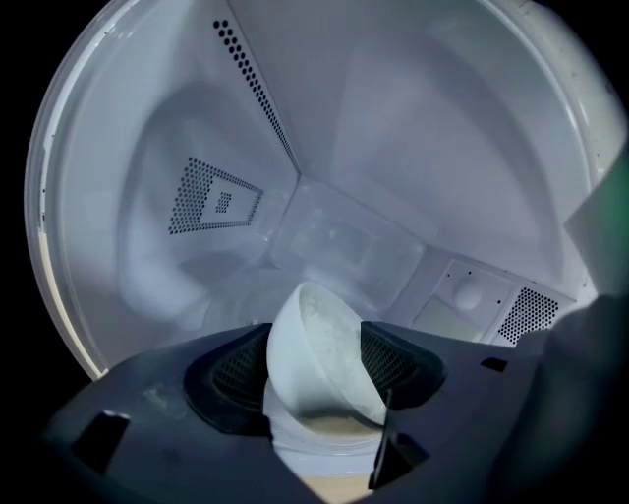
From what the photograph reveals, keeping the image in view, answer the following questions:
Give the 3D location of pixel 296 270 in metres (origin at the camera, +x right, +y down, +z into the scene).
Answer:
(-0.035, 0.034, 0.252)

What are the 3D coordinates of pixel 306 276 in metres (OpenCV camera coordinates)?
(-0.018, 0.044, 0.254)

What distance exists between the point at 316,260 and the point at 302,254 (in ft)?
0.090

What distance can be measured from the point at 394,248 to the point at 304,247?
159 millimetres

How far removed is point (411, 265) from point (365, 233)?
10.6cm

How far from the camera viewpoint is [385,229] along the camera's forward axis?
241 mm

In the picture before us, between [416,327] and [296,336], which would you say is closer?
[296,336]

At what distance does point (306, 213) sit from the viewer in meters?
0.247

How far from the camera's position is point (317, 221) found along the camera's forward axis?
0.248 m

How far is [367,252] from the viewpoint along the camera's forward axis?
9.93 inches

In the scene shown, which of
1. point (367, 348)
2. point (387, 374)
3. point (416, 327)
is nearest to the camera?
point (387, 374)

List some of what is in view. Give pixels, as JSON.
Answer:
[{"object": "white bowl", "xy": [314, 340]}]

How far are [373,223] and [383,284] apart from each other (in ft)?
0.371

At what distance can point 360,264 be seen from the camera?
0.256 meters

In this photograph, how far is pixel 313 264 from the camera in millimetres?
255

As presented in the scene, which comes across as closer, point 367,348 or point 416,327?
point 367,348

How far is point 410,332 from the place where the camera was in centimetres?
6.2

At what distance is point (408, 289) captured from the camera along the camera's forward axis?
0.786 ft
